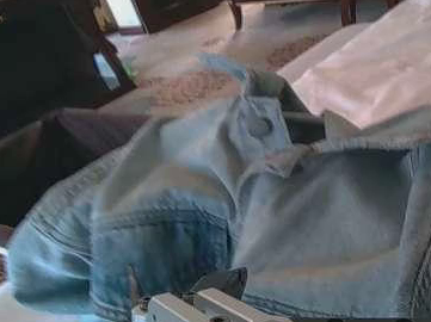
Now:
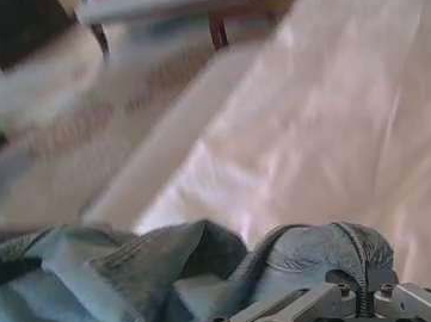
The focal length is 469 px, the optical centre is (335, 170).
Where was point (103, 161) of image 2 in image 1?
hidden
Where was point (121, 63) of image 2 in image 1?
[250, 37]
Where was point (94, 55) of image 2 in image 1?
[228, 29]
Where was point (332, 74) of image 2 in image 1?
out of view
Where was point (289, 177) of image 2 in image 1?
[397, 107]
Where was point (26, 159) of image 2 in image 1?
[145, 103]
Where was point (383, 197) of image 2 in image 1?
out of view
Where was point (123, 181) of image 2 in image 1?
hidden
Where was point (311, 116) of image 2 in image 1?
out of view
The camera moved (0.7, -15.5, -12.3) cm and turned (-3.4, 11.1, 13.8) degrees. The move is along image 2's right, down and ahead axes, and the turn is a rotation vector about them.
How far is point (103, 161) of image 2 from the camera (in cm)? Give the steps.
Match in image 1: hidden, so can't triangulate
Estimated depth: about 246.7 cm
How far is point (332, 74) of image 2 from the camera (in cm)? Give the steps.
Match in image 1: out of view, so can't triangulate
Estimated depth: about 110.2 cm
